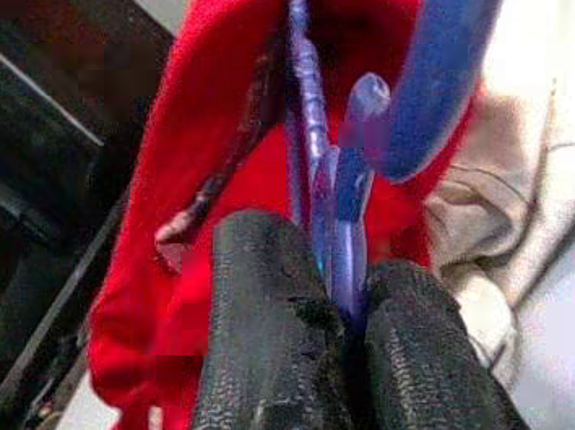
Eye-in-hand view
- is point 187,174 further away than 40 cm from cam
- no
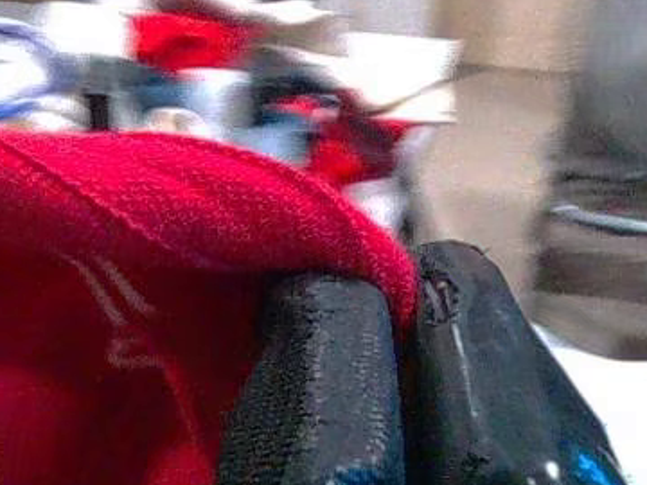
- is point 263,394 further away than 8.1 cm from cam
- no
